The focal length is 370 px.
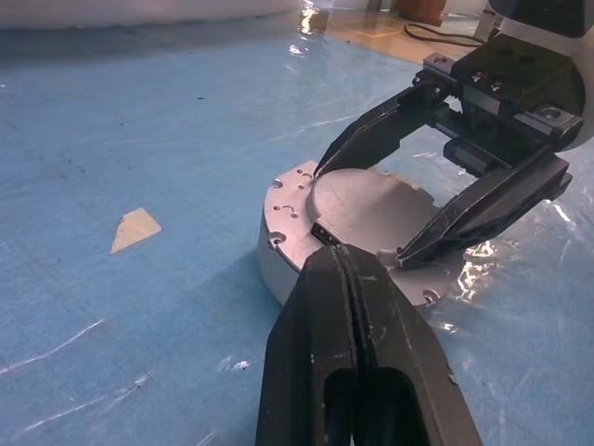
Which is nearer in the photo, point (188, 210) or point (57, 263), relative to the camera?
point (57, 263)

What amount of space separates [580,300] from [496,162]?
0.100 m

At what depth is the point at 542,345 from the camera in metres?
0.169

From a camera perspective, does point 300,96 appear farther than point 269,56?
No

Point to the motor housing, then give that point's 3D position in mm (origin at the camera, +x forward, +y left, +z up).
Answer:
(279, 246), at (144, 7, -9)

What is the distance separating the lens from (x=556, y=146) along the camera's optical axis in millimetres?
137

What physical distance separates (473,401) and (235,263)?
0.120 metres

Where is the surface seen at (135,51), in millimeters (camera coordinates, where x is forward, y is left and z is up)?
(430, 191, 207)

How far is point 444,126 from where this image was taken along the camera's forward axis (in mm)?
182

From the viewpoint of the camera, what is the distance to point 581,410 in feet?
0.475

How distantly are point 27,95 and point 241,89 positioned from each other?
0.620 feet

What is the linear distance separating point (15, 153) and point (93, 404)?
195 millimetres

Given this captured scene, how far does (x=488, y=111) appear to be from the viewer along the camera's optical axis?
155 mm

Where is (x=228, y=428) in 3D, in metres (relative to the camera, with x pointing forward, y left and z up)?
(0.123, 0.023, -0.069)

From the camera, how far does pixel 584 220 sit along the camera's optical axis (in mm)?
266

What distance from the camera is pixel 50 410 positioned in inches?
4.77

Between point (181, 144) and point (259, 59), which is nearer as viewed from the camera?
point (181, 144)

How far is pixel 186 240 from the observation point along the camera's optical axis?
0.636ft
